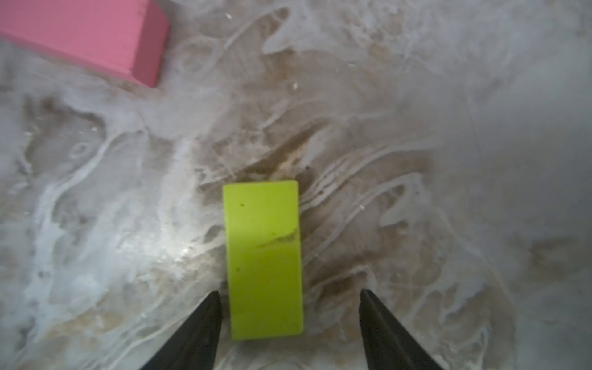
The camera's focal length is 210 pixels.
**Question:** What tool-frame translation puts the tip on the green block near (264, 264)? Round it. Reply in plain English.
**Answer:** Approximately 1 centimetre to the left, 2 centimetres up and 0 centimetres back.

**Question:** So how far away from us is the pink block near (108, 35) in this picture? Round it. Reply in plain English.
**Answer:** Around 8 centimetres.

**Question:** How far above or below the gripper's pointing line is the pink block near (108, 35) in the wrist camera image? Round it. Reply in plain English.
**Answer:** Roughly 10 centimetres up.

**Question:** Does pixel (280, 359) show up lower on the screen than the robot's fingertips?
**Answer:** Yes.

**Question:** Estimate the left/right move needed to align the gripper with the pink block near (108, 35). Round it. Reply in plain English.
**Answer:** 7 centimetres to the left, more or less.

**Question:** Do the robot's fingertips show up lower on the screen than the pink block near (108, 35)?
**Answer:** Yes.

